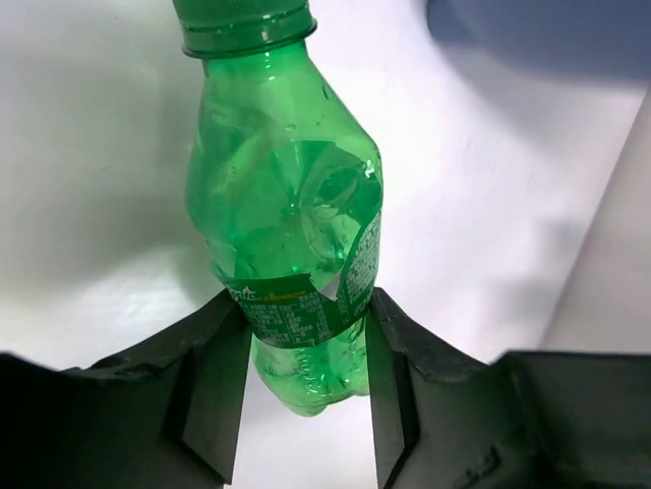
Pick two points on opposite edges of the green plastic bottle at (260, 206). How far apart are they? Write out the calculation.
Actual size ≈ 5.6 cm
Endpoints: (188, 211), (381, 198)
Size in pixels = √((381 - 188)² + (211 - 198)²) = 193 px
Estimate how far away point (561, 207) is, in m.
0.43
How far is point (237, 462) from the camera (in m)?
0.23
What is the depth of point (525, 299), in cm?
44.9
